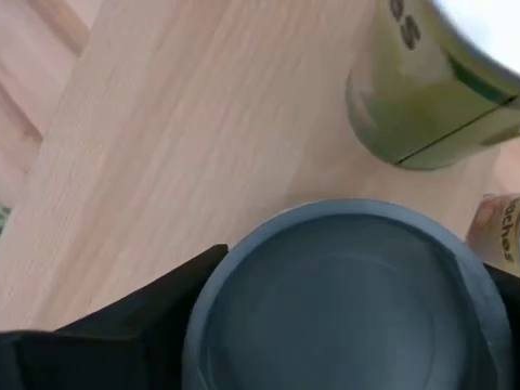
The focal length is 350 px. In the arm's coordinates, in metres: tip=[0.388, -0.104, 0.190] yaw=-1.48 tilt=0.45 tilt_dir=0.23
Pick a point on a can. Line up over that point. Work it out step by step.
Can: pixel (346, 293)
Where the gripper would land: (332, 257)
Offset right in the picture ≈ 0.002 m
Offset up in the picture ≈ -0.006 m
Picture right, in the arm's axes = (cos(yaw), sin(yaw)) = (cos(-1.48), sin(-1.48)) = (0.091, -0.996)
Picture up, in the arm's axes = (-sin(yaw), cos(yaw)) = (0.996, 0.091)
Move = offset right · picture right + offset up · picture up = 0.002 · (0.091, -0.996) + (-0.006) · (0.996, 0.091) = (-0.006, -0.003) m
New position = tip + move = (0.388, -0.104) + (-0.006, -0.003) = (0.382, -0.107) m
Length of the move = √((-0.006)² + (-0.003)²) = 0.007 m
Lined up to begin with (within 0.02 m)? 0.007 < 0.02, so yes
